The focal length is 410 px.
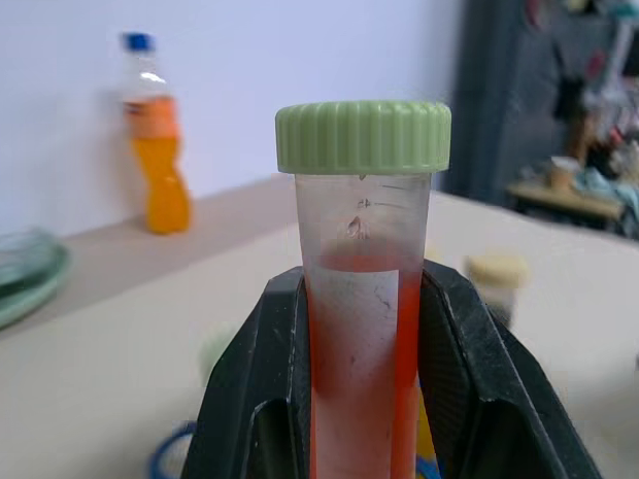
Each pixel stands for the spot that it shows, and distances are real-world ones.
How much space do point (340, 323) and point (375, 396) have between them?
0.70 inches

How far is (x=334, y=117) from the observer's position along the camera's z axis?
2.71 inches

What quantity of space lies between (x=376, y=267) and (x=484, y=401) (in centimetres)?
3.0

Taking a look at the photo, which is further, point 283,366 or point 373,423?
point 373,423

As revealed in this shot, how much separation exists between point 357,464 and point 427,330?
0.121ft

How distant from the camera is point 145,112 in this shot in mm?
496

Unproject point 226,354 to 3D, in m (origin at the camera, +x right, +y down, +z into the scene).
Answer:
(-0.015, 0.019, 0.067)

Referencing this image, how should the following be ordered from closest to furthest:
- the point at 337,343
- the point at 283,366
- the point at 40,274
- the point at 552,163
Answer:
the point at 283,366, the point at 337,343, the point at 40,274, the point at 552,163

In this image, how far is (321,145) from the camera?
0.233 ft

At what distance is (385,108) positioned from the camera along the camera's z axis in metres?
0.068

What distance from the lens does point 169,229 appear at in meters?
0.562

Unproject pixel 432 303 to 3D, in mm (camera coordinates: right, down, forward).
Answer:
(21, 12, 77)

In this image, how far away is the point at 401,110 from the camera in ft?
0.224

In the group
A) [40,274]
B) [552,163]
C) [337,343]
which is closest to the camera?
[337,343]

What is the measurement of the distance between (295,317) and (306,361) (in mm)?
11

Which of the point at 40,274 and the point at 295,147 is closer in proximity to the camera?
the point at 295,147

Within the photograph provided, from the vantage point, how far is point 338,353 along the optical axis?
0.083m

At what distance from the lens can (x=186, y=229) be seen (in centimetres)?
57.7

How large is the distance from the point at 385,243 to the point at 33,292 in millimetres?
439

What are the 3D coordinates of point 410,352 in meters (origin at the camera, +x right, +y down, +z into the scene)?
(0.019, 0.024, 0.084)

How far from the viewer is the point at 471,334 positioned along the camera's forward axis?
66mm

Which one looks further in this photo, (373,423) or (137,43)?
(137,43)

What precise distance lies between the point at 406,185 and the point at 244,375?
0.043 m
